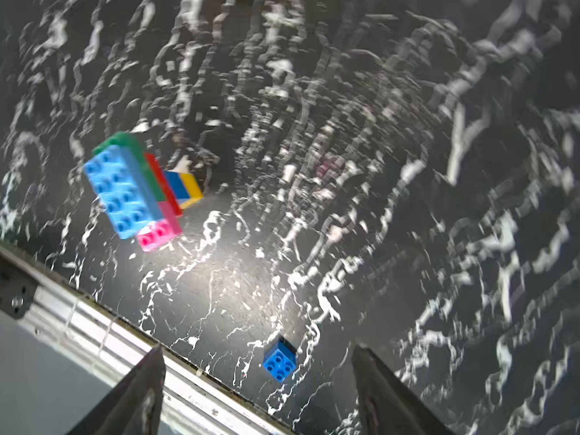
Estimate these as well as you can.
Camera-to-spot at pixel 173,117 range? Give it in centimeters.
about 30.0 centimetres
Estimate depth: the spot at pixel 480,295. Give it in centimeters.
about 32.1 centimetres
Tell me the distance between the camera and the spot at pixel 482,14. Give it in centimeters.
about 29.3 centimetres
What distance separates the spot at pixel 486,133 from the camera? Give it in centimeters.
about 30.4 centimetres
